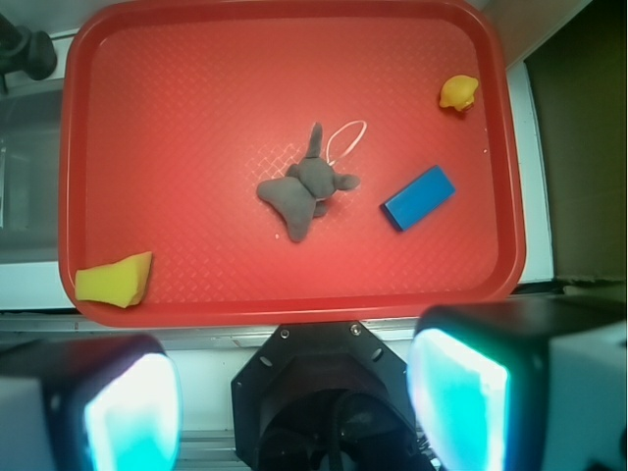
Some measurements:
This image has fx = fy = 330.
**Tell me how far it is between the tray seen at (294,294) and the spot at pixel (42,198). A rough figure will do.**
25 cm.

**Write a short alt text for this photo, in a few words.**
Small toys and blocks on a red tray

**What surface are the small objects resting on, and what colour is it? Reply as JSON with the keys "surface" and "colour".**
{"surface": "tray", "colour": "red"}

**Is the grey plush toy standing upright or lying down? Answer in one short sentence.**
The grey plush toy is lying down.

